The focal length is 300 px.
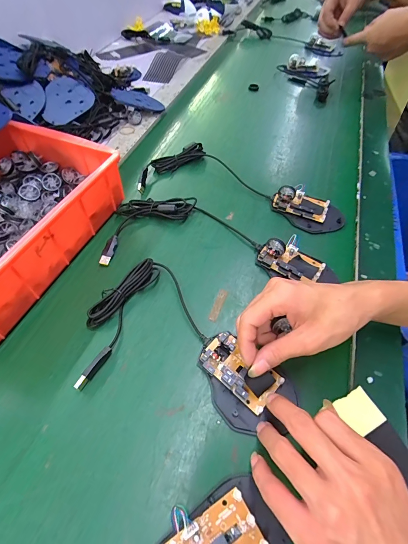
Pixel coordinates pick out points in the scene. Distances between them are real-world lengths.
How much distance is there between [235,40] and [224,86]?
15.36 inches

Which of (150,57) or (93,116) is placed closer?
(93,116)

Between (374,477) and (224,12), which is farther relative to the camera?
(224,12)

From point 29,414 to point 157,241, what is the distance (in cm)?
24.1

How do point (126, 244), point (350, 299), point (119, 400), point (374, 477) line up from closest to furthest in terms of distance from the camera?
point (374, 477) < point (350, 299) < point (119, 400) < point (126, 244)

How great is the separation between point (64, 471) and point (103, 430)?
4.2cm

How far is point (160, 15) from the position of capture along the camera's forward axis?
105.0 centimetres

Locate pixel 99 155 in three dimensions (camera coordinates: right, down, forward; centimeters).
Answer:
(-14.5, -16.1, 40.2)

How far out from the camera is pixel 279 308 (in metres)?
0.264

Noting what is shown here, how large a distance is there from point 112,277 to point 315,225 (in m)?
0.293

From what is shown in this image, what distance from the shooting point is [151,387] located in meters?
0.303

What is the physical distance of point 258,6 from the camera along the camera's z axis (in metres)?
1.117

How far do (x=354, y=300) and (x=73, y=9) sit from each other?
183.8cm

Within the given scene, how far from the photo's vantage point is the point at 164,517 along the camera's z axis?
248 mm

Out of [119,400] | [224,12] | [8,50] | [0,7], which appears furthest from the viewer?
[0,7]

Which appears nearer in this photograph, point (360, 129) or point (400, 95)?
point (360, 129)

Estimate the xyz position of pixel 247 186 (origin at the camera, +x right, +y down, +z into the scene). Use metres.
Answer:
(0.070, -0.138, 0.472)

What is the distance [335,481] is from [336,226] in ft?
1.086

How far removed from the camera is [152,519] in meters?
0.248

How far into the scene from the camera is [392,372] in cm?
31.5

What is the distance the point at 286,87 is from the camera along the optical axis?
0.698 m

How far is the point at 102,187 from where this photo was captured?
39.0 centimetres

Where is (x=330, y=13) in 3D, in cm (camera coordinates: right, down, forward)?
(29.1, -59.9, 66.2)
